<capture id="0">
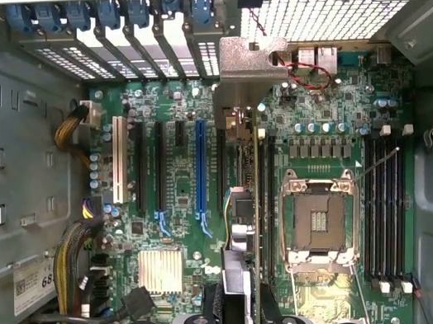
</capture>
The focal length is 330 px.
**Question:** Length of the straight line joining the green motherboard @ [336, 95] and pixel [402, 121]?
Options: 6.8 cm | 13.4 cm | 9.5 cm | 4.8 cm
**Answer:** 6.8 cm

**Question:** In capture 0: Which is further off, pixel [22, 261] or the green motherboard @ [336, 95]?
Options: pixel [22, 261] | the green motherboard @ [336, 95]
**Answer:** the green motherboard @ [336, 95]

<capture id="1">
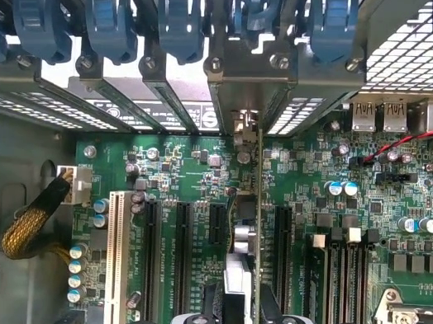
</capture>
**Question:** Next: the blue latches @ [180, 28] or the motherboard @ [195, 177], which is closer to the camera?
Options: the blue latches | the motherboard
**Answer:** the blue latches

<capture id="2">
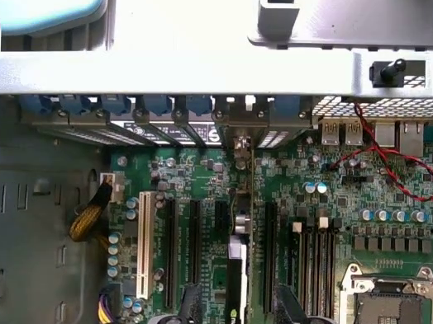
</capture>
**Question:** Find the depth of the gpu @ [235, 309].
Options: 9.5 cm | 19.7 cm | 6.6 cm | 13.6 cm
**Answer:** 19.7 cm

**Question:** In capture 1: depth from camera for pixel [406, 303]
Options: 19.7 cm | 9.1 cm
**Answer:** 19.7 cm

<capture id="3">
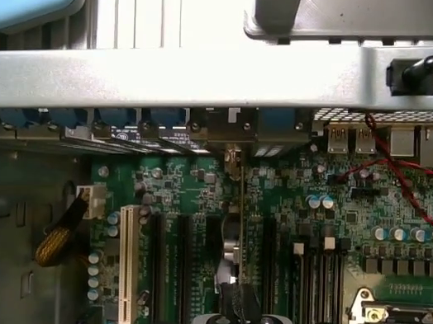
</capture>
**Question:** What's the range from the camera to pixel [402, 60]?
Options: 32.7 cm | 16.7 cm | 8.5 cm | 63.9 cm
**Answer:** 8.5 cm

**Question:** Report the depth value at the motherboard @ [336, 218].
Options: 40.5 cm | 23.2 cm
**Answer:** 23.2 cm

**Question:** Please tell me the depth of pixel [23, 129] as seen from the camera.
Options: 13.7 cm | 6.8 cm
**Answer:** 13.7 cm

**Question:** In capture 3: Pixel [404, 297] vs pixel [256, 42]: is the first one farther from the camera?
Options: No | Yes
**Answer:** No

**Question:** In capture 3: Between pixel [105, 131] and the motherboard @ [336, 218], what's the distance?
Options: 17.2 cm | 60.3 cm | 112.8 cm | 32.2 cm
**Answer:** 17.2 cm

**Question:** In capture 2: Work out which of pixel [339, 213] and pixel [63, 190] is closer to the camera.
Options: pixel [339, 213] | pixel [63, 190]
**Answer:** pixel [63, 190]

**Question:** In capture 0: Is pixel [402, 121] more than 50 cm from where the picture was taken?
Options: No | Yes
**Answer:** No

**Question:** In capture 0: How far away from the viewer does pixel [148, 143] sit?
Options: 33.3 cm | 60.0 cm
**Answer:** 33.3 cm

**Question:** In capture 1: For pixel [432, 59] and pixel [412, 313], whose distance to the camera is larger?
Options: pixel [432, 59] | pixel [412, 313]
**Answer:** pixel [412, 313]

